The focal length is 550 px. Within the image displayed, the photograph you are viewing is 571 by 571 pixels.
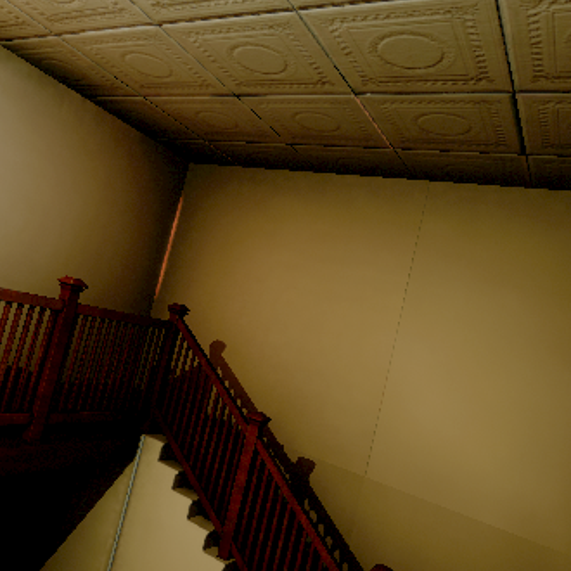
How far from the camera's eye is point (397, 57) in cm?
327

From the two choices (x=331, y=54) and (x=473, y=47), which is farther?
(x=331, y=54)

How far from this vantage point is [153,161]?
612 centimetres

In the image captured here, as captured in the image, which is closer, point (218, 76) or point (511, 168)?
point (218, 76)

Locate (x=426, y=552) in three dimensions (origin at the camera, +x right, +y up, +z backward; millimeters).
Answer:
(1142, -2211, -4870)

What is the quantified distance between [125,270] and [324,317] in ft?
7.44

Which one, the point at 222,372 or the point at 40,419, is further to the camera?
the point at 222,372

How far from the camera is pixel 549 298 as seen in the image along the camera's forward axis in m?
4.80

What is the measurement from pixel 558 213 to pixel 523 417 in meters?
1.71

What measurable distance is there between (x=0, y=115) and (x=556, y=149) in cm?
433

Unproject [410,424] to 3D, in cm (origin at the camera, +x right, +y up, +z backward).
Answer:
(108, -121, -509)

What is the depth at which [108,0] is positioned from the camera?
325 centimetres

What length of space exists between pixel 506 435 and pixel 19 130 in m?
4.83

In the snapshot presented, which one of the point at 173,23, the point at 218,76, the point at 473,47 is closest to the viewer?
the point at 473,47

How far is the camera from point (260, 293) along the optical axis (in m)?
5.96

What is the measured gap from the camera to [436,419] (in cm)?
501

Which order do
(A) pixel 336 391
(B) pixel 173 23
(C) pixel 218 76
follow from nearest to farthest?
(B) pixel 173 23
(C) pixel 218 76
(A) pixel 336 391

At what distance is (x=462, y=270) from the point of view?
5.13m

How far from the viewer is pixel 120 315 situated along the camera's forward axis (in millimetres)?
4022

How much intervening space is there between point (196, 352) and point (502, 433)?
2.58 metres

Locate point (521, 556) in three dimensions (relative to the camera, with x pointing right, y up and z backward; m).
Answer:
(1.79, -2.07, -4.59)

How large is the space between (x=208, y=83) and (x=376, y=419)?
3.28 metres

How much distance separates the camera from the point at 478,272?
507 centimetres
